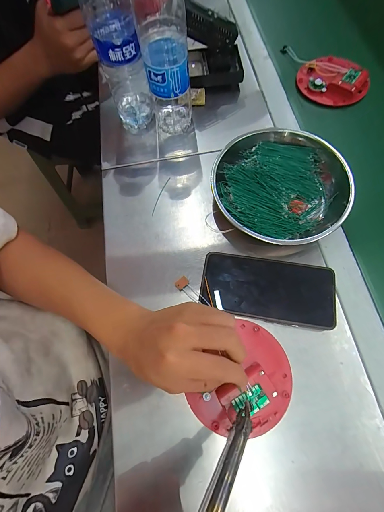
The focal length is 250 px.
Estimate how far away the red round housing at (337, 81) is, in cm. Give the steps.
Edges: (295, 81), (369, 81)
Physical span ≈ 13.3 cm
Span in the image = 369 - 295 = 74 px
Distance from the camera = focal length * physical span / span in the image = 250 * 13.3 / 74 = 44.9 cm
